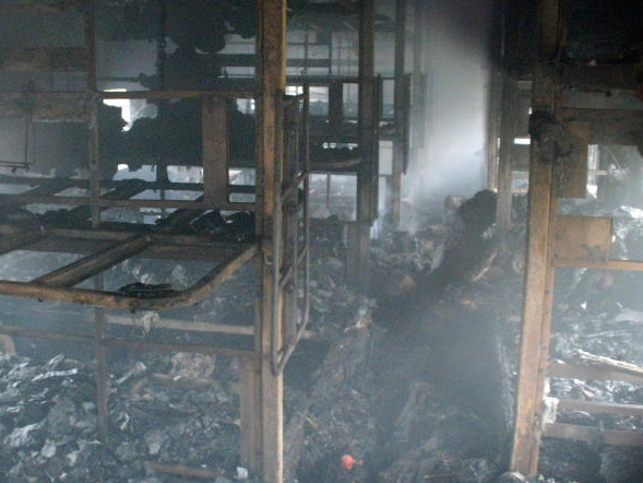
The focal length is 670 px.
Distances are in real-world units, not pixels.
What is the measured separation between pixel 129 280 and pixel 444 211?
867 cm

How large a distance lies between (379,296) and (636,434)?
13.7 ft

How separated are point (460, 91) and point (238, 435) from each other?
1920cm

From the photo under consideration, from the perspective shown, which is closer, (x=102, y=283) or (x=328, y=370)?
(x=102, y=283)

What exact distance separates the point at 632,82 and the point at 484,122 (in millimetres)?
18261

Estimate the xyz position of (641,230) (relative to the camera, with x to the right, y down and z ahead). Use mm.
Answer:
(4999, -185, 10735)

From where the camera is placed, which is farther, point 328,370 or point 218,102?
point 328,370

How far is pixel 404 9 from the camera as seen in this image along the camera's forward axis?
1222cm

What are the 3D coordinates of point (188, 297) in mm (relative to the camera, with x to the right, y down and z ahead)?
(-700, 294, 3499)

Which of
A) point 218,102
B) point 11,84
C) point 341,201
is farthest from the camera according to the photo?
point 341,201

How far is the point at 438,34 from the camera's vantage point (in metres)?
21.1

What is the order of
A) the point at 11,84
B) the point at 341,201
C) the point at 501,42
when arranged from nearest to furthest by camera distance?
the point at 11,84
the point at 501,42
the point at 341,201

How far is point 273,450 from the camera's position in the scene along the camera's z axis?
5459 mm

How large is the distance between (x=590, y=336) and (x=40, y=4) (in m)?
7.92

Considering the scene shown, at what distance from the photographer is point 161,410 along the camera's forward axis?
6314 mm

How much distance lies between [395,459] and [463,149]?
61.1 feet

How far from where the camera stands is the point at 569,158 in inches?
193

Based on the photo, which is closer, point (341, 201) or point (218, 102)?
point (218, 102)

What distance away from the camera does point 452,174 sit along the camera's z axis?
23245 millimetres

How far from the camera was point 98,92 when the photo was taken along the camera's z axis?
5.07 meters

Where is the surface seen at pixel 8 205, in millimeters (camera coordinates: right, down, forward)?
(-2746, -311, 5759)

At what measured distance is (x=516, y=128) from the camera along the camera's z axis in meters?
9.87

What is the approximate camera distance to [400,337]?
864 centimetres
